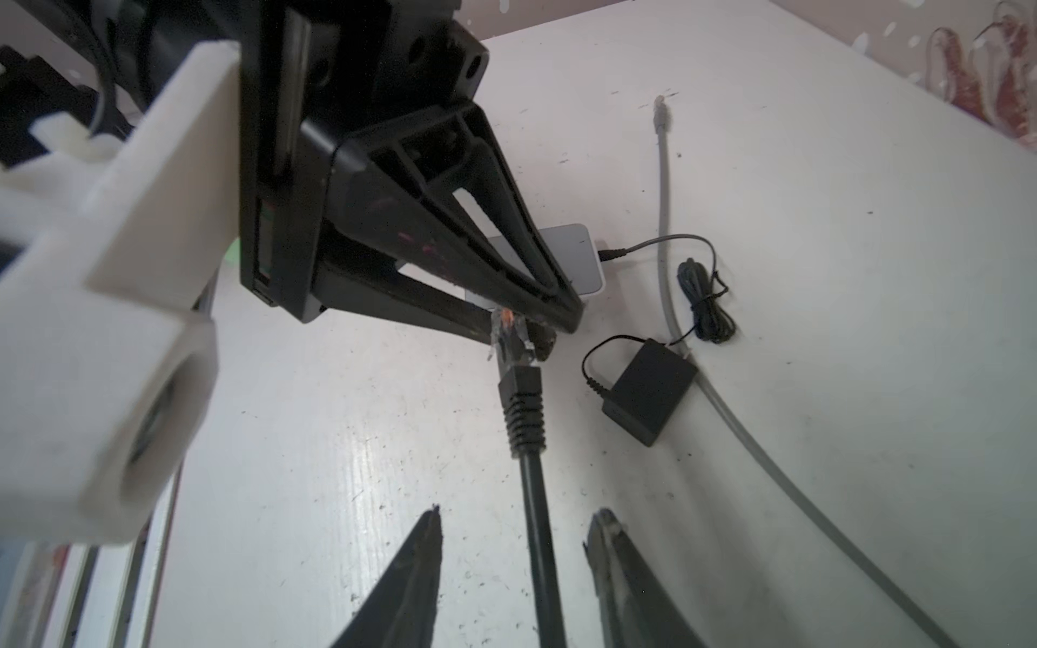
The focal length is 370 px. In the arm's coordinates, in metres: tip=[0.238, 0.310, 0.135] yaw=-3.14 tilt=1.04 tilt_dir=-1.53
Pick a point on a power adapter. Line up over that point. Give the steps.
Power adapter: at (648, 390)
Where the gripper would land: (512, 526)
Error right in the image ≈ 0.073 m
Error up in the image ≈ 0.073 m
Image right, in the arm's axes = (cos(yaw), sin(yaw)) = (cos(-3.14), sin(-3.14)) = (-1.000, -0.002)
Image up, in the arm's axes = (-sin(yaw), cos(yaw)) = (0.002, -1.000)
Move = error right × image right + error up × image up = 0.073 × (-1.000, -0.002) + 0.073 × (0.002, -1.000) = (-0.073, -0.073) m
Goal = tip + move = (0.238, 0.310) + (-0.073, -0.073) = (0.165, 0.237) m
Distance to move = √((-0.073)² + (-0.073)²) = 0.103 m
Lined up to begin with (within 0.02 m)? 0.103 ≥ 0.02, so no
